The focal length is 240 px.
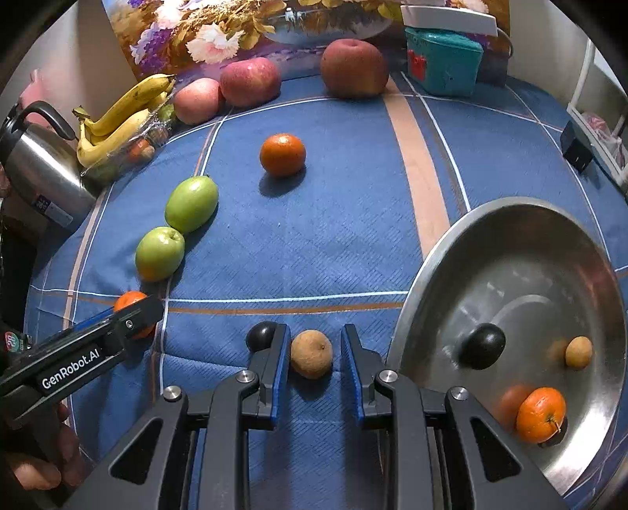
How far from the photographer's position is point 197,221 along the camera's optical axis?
6.74 inches

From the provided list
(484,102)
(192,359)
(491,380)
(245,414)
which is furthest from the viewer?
(484,102)

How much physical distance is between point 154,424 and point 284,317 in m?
0.102

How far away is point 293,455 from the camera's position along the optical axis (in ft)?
0.370

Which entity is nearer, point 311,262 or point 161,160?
point 311,262

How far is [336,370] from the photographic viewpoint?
0.128m

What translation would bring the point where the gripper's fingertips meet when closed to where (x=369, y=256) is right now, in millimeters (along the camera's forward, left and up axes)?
(19, -35, 45)

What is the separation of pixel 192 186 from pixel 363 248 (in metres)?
0.136

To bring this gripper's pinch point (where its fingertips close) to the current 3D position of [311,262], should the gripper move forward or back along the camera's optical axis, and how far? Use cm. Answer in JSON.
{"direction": "forward", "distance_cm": 2.5}

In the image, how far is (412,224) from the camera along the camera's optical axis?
151 mm

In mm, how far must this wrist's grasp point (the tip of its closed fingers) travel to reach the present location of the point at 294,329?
17

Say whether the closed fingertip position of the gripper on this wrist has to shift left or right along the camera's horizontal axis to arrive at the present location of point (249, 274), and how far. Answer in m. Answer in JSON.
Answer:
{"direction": "left", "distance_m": 0.044}

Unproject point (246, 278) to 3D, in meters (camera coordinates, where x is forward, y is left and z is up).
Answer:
(0.159, 0.045, -0.006)

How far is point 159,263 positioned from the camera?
0.152 m

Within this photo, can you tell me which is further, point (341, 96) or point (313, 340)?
point (341, 96)

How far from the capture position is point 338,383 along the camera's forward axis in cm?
12.5

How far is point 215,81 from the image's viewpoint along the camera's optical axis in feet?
0.741

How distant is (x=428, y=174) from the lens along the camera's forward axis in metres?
0.162

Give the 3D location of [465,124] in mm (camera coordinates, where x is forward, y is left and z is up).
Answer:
(177, -157, 150)

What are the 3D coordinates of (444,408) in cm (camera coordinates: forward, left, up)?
(6.2, -4.4, -4.7)

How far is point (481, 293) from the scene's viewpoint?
0.414 ft

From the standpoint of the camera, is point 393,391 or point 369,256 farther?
point 369,256

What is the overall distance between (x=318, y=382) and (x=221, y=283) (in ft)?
0.308

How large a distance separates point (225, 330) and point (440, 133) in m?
0.245

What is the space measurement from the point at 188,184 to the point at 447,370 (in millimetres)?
221

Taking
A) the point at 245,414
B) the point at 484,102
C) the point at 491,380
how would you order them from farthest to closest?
the point at 484,102 → the point at 491,380 → the point at 245,414

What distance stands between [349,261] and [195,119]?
10.93 inches
